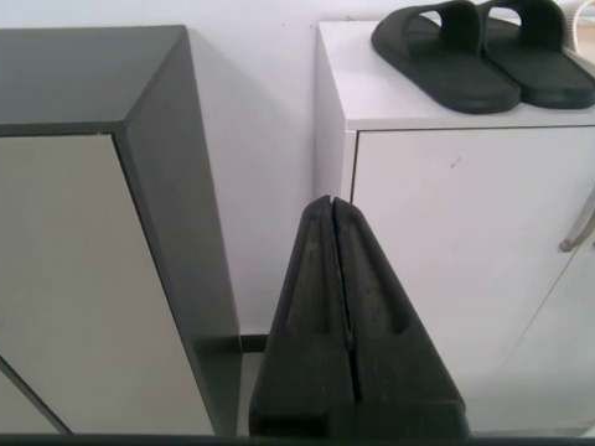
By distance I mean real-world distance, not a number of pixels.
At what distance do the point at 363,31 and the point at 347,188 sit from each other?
225 millimetres

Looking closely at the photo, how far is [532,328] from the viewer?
22.15 inches

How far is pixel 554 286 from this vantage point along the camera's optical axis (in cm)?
50.3

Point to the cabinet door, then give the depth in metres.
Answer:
(461, 248), 0.450 metres

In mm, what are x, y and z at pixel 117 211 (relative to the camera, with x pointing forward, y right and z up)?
(404, -180, 12)

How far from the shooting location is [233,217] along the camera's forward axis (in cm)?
77.9

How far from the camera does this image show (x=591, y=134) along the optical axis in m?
0.370

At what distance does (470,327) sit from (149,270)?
16.67 inches

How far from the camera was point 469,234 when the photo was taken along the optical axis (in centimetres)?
43.7

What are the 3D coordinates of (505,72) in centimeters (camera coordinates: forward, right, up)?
(37.5, 19.3, 14.0)

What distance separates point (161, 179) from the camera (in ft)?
1.456

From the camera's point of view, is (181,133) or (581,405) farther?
(581,405)

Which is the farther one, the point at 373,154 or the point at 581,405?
the point at 581,405

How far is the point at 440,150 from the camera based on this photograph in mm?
372

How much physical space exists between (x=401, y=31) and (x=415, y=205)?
179mm

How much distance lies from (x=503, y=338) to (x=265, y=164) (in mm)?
460

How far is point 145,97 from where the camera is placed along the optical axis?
400 millimetres
